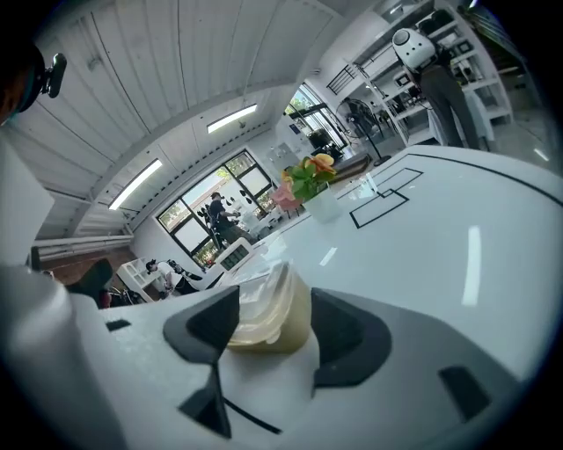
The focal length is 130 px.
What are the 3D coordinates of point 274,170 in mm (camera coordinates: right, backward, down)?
(-69, -3863, -1617)

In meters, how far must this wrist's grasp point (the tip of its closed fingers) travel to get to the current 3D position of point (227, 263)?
0.39

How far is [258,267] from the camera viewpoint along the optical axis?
0.35 metres

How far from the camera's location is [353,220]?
223 mm

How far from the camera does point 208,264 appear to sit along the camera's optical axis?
3590 mm

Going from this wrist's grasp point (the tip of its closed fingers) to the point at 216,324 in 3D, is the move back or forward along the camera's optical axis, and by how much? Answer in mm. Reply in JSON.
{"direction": "back", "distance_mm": 42}

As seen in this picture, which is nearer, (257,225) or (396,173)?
(396,173)

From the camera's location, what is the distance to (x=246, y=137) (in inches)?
143.76

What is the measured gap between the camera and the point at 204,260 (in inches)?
139.93

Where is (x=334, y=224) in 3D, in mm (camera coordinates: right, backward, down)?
(119, -258, 0)

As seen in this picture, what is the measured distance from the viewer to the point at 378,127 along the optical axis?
219.1 centimetres

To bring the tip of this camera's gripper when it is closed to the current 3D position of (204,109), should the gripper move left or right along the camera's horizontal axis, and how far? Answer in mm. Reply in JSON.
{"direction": "left", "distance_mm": 1188}

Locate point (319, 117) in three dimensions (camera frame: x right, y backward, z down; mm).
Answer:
(1419, -3548, -3500)

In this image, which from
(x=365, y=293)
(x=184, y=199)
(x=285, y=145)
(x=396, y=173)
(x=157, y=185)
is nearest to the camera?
(x=365, y=293)

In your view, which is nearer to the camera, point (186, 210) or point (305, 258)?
point (305, 258)

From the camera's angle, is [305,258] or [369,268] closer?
[369,268]

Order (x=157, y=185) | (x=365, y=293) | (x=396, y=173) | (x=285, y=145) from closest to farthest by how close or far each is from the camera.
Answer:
(x=365, y=293), (x=396, y=173), (x=157, y=185), (x=285, y=145)

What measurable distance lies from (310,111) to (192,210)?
4.77 metres

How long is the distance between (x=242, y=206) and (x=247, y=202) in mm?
377

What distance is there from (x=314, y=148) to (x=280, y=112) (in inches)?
62.04

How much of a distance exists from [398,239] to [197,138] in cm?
344.7

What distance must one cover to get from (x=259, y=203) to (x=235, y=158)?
60.88 inches

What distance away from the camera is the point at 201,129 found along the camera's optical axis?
7.143 ft

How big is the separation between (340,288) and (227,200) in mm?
3844

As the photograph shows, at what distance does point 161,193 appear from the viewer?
2.85 m

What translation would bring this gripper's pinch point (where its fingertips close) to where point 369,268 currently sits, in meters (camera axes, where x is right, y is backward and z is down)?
(0.112, -0.021, -0.003)

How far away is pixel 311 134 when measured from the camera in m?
3.76
